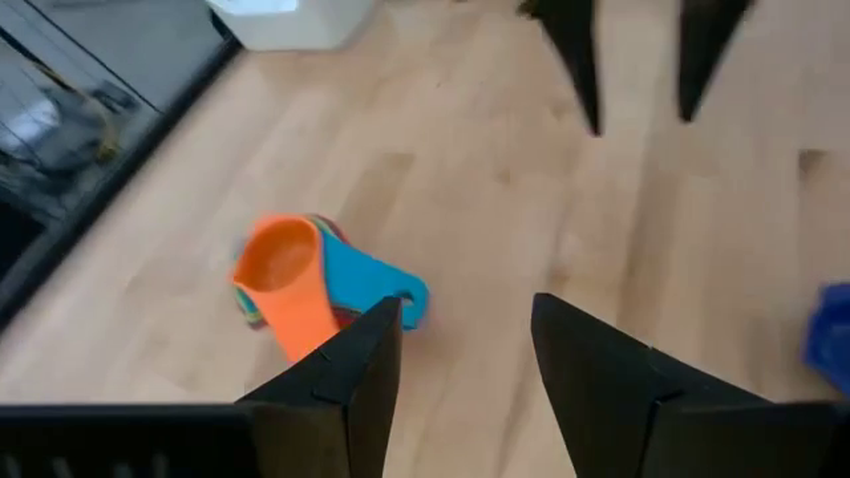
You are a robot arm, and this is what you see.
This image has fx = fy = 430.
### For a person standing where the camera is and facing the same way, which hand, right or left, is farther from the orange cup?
right

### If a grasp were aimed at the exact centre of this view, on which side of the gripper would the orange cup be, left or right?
left

